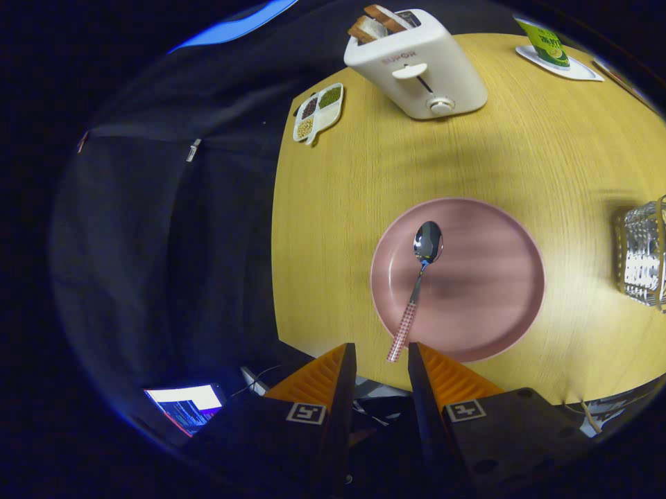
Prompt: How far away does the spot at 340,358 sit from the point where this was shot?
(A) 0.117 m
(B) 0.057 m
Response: A

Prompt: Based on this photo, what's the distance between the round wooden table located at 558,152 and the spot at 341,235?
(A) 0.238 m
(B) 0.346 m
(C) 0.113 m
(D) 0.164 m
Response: B

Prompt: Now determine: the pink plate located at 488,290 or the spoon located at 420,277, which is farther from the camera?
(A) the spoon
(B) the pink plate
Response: A

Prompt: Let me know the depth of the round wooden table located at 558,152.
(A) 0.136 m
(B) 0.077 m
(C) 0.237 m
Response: A

